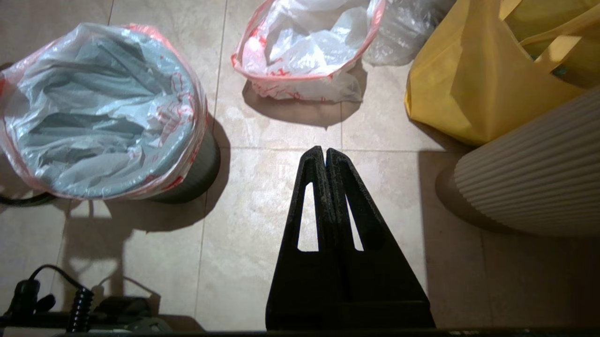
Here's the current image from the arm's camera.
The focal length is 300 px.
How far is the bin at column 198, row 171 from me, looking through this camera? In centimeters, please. Approximately 59 cm.
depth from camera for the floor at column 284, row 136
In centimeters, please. 71 cm from the camera.
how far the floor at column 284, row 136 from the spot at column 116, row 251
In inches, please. Roughly 18 in in a straight line.
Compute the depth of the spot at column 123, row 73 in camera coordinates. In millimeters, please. Estimated at 519 mm.
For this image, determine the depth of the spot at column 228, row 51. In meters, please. Close to 0.75 m.
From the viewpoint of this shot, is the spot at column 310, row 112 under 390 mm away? nope
